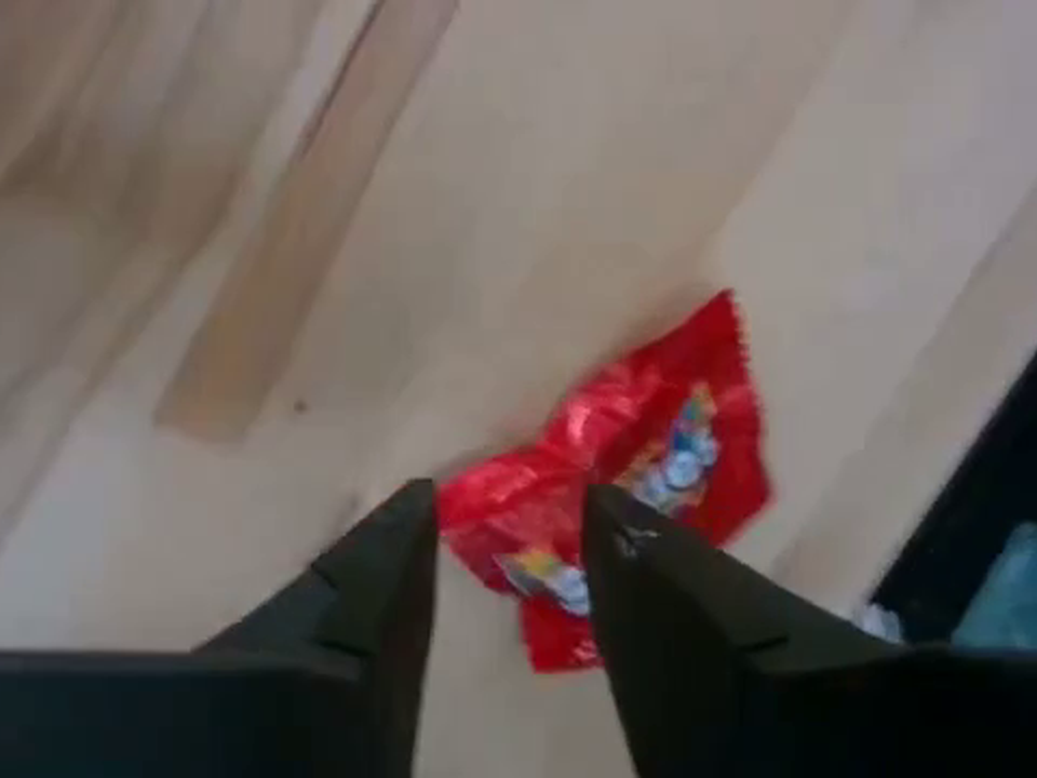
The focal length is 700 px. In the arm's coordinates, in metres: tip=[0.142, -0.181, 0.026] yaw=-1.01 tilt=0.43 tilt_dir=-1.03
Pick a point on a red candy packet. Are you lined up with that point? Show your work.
Red candy packet: at (653, 431)
Where the gripper would land: (420, 425)
Error right in the picture ~ 0.055 m
Error up in the picture ~ -0.008 m
Picture right, in the arm's axes = (cos(yaw), sin(yaw)) = (cos(-1.01), sin(-1.01)) = (0.532, -0.847)
Picture up, in the arm's axes = (-sin(yaw), cos(yaw)) = (0.847, 0.532)
Move = error right * picture right + error up * picture up = 0.055 * (0.532, -0.847) + (-0.008) * (0.847, 0.532) = (0.022, -0.051) m
Goal = tip + move = (0.142, -0.181) + (0.022, -0.051) = (0.164, -0.232) m
Distance to move = sqrt(0.022**2 + (-0.051)**2) = 0.056 m
Lined up (within 0.02 m)? 0.056 >= 0.02, so no
